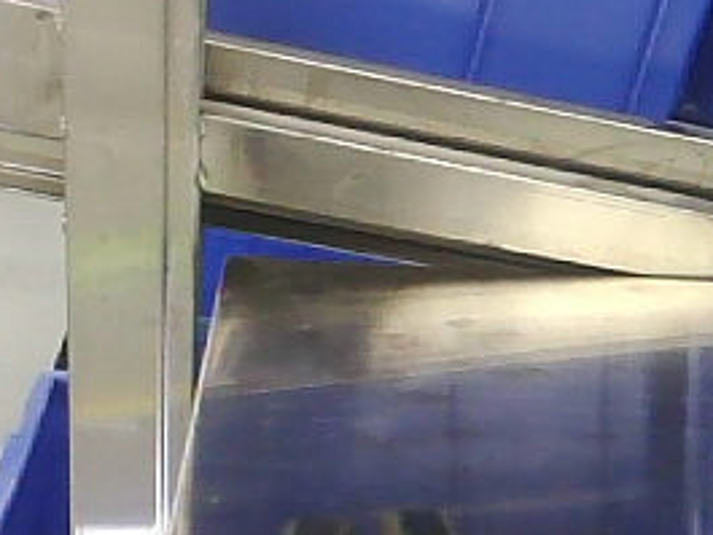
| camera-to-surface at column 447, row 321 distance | 59.5 cm |
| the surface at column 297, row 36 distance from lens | 76.2 cm |
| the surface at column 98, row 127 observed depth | 63.0 cm |
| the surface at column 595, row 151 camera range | 69.8 cm |
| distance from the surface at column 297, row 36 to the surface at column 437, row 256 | 17.1 cm |
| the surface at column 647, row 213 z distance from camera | 66.9 cm |
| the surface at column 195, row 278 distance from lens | 66.3 cm |
